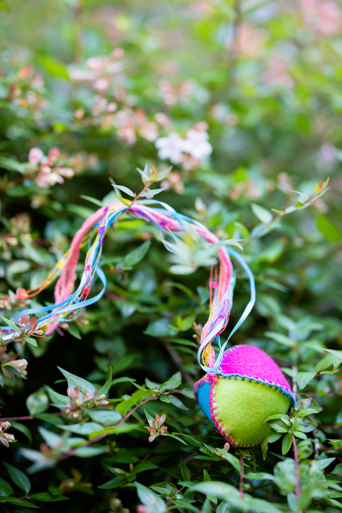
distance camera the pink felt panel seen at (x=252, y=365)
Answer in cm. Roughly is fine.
33 centimeters
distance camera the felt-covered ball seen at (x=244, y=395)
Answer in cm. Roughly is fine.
32 centimeters
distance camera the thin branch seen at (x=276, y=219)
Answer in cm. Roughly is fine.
40 centimeters
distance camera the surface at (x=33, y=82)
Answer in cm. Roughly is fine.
48 centimeters
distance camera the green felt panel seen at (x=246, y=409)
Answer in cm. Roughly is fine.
32 centimeters
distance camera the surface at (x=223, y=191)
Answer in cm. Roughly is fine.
52 centimeters
